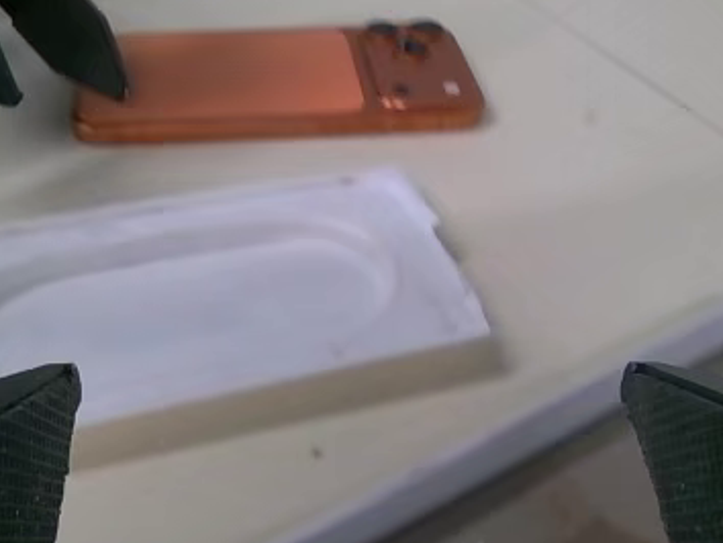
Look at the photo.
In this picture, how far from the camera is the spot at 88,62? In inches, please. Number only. 11.6
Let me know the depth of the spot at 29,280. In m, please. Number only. 0.246
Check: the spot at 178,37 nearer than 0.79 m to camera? Yes.
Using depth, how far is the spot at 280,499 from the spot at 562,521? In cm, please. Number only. 6.9
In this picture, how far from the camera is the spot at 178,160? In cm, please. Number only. 30.0
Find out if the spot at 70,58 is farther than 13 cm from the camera Yes.
